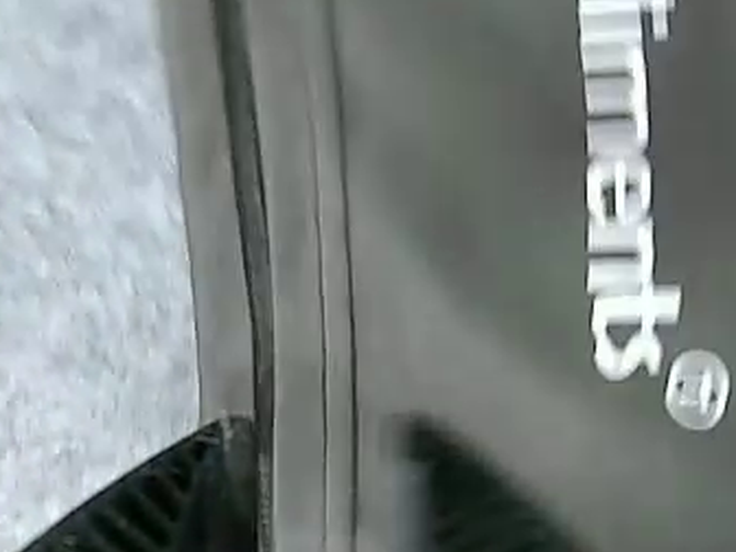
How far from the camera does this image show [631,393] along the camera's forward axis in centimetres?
21.6

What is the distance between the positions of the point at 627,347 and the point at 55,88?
13.6 cm

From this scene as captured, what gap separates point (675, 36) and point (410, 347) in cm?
8.4

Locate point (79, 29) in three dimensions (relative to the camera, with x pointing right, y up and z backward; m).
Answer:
(-0.063, 0.054, -0.215)

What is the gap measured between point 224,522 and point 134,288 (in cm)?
11.2

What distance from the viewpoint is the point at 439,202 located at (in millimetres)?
210

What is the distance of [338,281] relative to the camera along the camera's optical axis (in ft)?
0.683

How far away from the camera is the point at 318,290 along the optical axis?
208 mm

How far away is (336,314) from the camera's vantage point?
0.209m

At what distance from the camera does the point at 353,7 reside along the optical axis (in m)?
0.206

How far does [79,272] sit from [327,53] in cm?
7.4

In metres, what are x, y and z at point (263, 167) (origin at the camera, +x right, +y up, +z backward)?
(-0.022, 0.023, -0.206)

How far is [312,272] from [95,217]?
0.052 m

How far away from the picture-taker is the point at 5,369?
0.730 ft

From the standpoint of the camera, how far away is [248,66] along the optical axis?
20.7 cm

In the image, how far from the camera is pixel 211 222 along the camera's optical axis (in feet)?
0.694

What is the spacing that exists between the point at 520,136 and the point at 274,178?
5.2 centimetres

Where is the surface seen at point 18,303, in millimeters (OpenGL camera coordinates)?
(-79, -6, -221)
